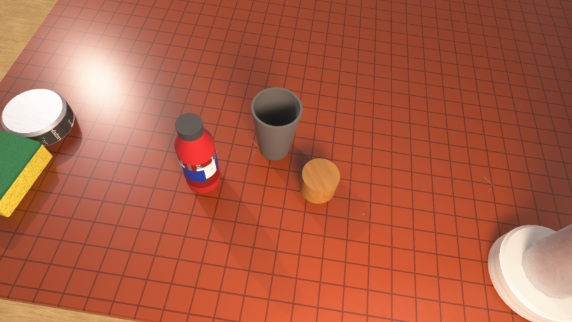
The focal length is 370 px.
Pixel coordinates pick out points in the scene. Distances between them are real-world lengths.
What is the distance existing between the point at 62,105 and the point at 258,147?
0.283m

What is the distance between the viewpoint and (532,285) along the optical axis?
443 millimetres

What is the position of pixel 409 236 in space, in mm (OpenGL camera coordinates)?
(166, -101, -501)

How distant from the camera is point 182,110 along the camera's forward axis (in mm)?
581

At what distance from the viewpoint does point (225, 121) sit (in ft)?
1.890

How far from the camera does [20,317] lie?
111.3 cm

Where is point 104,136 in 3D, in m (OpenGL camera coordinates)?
(-0.267, 0.036, -0.548)

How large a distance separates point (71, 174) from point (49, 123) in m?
0.076

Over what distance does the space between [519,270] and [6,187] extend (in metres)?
0.636

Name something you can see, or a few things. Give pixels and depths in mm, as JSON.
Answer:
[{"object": "cup", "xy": [276, 114], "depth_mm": 529}, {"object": "bottle", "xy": [196, 153], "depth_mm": 431}, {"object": "can", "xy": [38, 116], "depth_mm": 517}, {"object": "cylinder", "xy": [319, 181], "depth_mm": 492}]

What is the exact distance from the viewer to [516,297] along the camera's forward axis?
44.0 cm

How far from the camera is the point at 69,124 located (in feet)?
1.769

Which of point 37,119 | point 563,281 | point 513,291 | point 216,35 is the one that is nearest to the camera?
point 563,281

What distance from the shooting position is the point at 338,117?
0.594 meters

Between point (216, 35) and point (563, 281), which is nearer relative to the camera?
point (563, 281)

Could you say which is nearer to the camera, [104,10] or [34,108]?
[34,108]

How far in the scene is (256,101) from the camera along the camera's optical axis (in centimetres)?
48.6

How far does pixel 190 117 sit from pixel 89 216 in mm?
204
